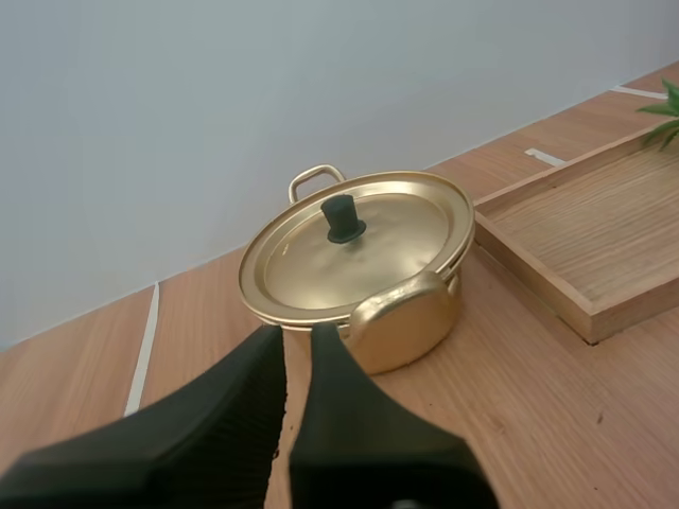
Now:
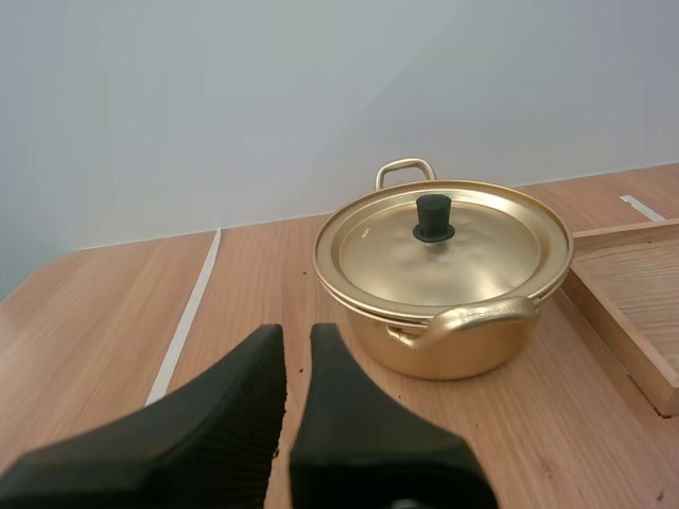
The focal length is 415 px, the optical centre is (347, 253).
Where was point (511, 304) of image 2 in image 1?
[417, 281]
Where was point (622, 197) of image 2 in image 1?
[527, 152]
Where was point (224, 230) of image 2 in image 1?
[162, 282]
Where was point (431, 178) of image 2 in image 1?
[340, 180]
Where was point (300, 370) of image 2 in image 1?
hidden
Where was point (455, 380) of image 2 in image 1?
[404, 366]
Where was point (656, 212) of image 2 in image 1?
[557, 158]
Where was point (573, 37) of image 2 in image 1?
[440, 17]
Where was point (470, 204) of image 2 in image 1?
[377, 195]
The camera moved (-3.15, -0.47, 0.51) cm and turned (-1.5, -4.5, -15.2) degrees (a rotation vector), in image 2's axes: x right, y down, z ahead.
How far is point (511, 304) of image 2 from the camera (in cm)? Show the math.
Same point in image 1: (417, 281)
Lens distortion: small
Without the rotation = (417, 281) rotated by (1.5, 4.5, 15.2) degrees = (442, 293)
Parallax in x = 442 - 511 = -69 px
Pixels from centre = 442 - 347 = 95 px
Depth = (focal length · move right - pixels from centre · move ahead) / parallax = (415 · (-3.15) - 95 · 0.51) / (-69) = (-1307.25 - 48.45) / (-69) = -1355.7 / (-69) = 19.6 cm
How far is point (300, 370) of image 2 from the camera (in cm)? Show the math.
Same point in image 1: hidden, so can't triangulate
Depth by eye ≈ 30.0 cm
